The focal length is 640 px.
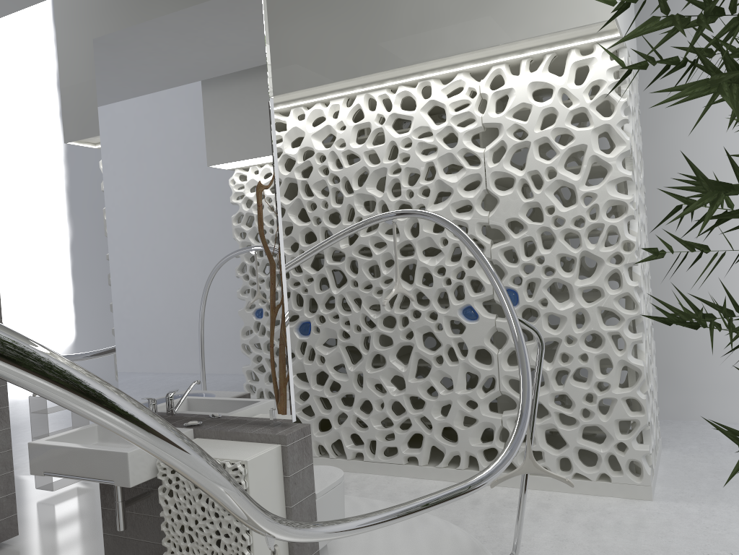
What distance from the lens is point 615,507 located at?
13.9 feet

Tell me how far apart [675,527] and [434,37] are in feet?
11.6

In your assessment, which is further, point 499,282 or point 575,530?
point 575,530

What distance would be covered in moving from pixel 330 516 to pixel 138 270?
159 cm

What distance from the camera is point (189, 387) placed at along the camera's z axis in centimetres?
317

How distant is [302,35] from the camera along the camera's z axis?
4.94m

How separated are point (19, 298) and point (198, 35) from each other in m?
9.41

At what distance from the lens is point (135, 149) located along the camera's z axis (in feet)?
10.7

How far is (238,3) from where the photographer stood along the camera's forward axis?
2935mm

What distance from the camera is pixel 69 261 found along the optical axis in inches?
402

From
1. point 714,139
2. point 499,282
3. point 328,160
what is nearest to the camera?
point 499,282

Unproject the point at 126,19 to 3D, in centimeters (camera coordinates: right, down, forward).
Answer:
(-219, -232, 578)

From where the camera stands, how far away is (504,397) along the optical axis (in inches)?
203

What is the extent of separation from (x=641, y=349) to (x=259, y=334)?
281 cm

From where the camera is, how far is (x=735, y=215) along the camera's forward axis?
5.09 feet

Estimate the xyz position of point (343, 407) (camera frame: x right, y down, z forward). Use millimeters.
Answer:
(-223, 1101, 5408)

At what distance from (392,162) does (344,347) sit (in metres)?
1.59

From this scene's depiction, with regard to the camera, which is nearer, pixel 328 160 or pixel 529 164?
pixel 529 164

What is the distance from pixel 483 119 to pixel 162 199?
254 cm

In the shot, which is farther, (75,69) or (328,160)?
(75,69)

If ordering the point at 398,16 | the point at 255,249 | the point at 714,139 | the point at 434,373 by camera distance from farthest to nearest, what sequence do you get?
the point at 714,139 > the point at 434,373 > the point at 398,16 > the point at 255,249

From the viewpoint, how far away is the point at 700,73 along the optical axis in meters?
6.07

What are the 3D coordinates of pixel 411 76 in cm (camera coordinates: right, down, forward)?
(32, -155, 492)
